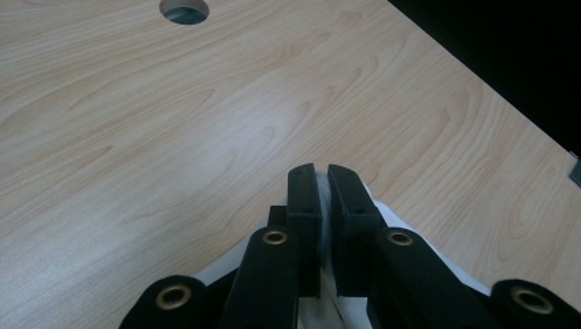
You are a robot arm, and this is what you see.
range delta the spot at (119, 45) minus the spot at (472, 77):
-10.0 cm
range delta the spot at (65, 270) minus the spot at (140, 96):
-6.8 cm
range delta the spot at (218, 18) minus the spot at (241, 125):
5.3 cm
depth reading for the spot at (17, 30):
25.5 cm
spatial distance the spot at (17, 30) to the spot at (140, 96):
12.1 cm
